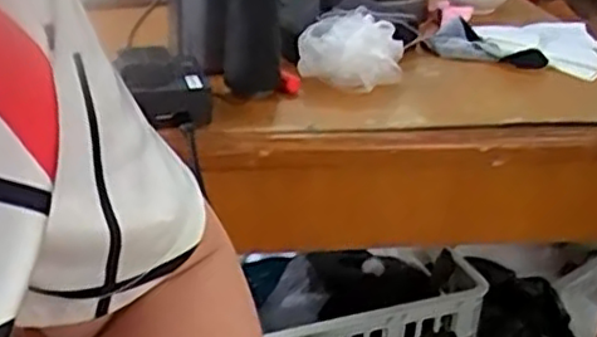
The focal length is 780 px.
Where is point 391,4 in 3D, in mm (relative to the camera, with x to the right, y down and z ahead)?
(110, -194, 913)

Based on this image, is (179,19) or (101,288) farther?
(179,19)

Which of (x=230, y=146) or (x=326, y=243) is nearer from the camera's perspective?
(x=230, y=146)

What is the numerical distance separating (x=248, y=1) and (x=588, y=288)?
2.898ft

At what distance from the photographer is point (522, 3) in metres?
1.053

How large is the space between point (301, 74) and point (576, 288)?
0.772 meters

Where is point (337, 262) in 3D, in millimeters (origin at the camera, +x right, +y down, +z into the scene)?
(52, 124, 1035)

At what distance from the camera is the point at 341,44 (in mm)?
688

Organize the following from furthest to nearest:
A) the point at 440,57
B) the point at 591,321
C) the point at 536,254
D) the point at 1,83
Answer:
the point at 536,254
the point at 591,321
the point at 440,57
the point at 1,83

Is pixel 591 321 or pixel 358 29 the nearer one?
pixel 358 29

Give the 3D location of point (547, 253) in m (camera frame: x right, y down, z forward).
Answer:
(0.461, 0.157, 1.440)

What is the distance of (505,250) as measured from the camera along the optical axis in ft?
4.732

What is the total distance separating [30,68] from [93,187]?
3.15 inches

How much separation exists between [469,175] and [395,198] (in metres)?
0.064

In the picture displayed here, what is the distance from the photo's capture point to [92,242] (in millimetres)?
304

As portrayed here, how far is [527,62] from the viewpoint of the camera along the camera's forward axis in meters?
0.776

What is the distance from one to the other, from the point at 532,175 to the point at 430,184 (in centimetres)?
8.2

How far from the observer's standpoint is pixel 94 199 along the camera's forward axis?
0.301 metres

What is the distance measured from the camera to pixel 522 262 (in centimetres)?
141.8

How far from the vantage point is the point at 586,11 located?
4.197 feet

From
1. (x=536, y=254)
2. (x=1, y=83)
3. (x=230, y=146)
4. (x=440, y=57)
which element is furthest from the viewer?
(x=536, y=254)

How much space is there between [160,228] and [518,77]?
0.539 meters

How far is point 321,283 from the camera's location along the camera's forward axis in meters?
0.985
